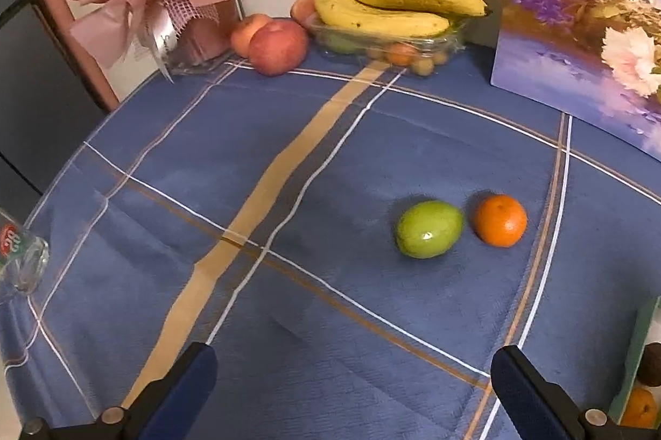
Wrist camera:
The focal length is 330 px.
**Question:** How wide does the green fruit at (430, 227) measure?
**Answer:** 46 mm

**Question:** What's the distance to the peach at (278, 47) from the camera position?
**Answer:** 340 mm

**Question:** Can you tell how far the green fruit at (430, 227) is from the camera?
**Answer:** 215 mm

